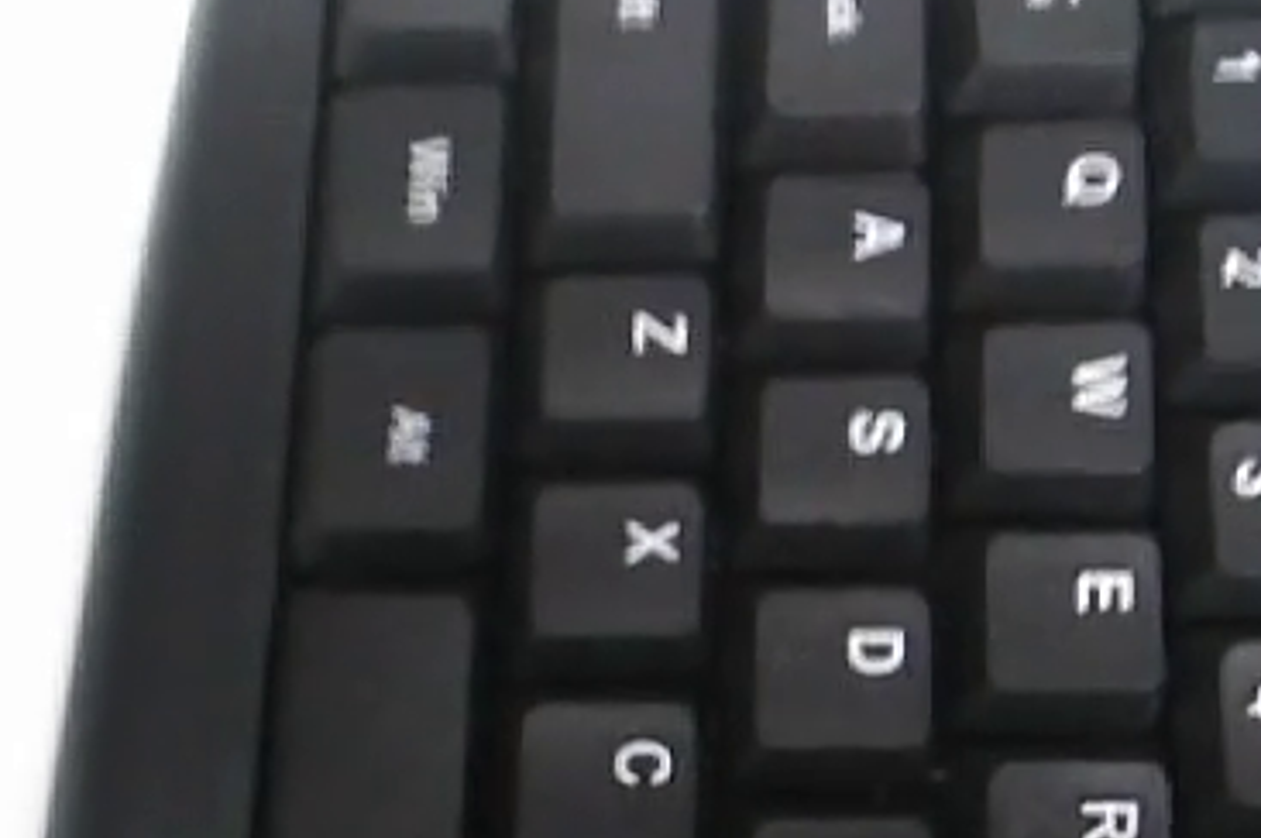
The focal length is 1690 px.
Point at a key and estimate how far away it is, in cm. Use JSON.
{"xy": [630, 190], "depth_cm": 14.9}
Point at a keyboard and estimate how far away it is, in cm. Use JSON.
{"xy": [1011, 413], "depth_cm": 14.3}
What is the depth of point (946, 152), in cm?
15.1
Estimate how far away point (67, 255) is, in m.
0.170
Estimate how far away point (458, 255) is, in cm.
14.9
